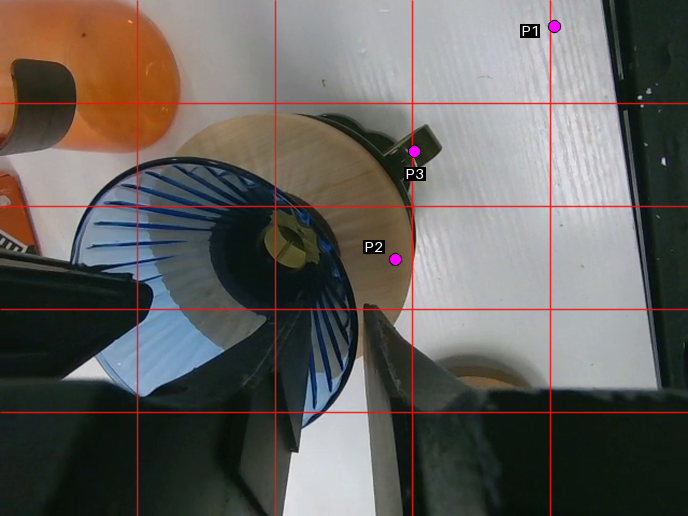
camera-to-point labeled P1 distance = 208 mm
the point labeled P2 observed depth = 169 mm
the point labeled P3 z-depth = 180 mm
